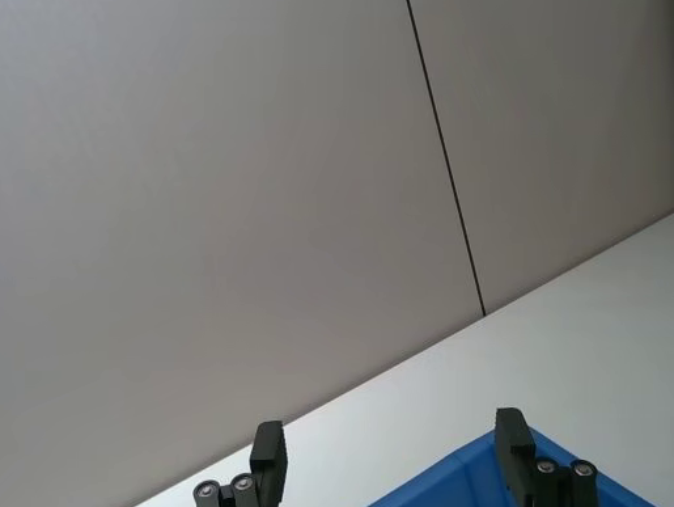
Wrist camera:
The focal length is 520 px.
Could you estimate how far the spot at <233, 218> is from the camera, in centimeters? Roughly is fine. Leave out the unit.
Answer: 51
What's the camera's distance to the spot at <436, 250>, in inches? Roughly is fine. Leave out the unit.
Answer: 24
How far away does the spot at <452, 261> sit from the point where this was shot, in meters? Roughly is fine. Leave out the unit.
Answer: 0.63
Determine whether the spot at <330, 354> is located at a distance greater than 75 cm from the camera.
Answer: no
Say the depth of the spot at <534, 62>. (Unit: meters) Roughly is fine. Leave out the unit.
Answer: 0.63
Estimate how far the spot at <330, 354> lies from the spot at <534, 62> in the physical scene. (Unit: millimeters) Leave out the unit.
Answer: 432
